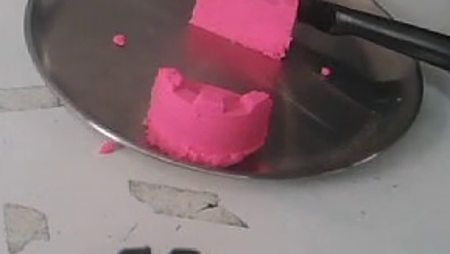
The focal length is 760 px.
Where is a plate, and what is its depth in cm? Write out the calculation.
Pixel: (346, 95)
Opposite edges: (27, 6), (420, 105)
Apparent size = √((420 − 27)² + (105 − 6)²) = 405 px
Actual size ≈ 25.5 cm
Depth = focal length × actual size / apparent size = 760 × 25.5 / 405 = 47.9 cm
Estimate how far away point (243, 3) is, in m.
0.488
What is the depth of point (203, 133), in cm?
41.3
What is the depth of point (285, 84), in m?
0.488
